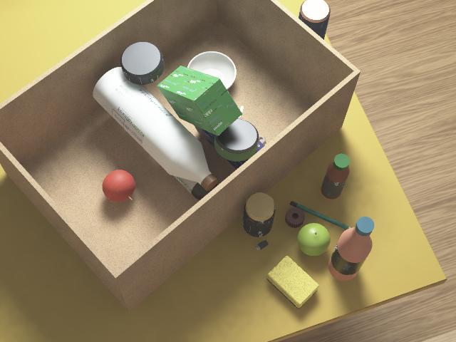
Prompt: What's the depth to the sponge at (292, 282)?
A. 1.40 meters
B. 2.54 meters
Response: A. 1.40 meters

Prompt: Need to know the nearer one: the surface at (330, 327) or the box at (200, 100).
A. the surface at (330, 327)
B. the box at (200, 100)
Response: B. the box at (200, 100)

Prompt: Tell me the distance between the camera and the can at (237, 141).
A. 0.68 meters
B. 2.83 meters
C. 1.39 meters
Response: C. 1.39 meters

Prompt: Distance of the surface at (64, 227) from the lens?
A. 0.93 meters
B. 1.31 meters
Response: B. 1.31 meters

